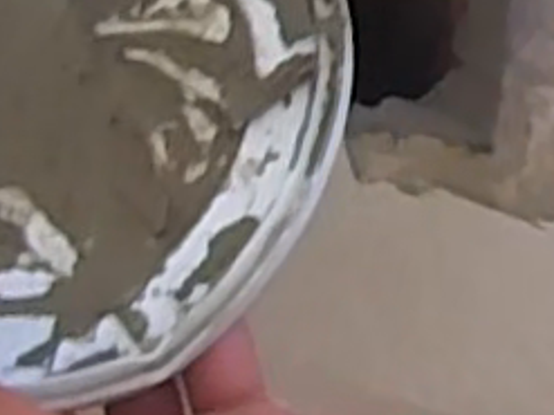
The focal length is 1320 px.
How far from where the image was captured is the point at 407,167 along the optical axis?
48.3cm

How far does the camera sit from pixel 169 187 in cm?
32.6

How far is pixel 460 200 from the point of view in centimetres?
48.0

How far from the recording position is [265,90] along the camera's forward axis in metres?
0.321

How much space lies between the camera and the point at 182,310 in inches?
12.07

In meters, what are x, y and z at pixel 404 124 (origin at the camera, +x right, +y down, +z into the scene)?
(0.048, -0.031, 0.491)

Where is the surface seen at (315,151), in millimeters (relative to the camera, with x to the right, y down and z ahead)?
(9, -13, 309)

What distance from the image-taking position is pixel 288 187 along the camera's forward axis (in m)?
0.307

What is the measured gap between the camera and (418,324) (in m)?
0.477

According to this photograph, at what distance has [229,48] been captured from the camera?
34.1 centimetres

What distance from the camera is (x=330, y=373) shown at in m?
0.473
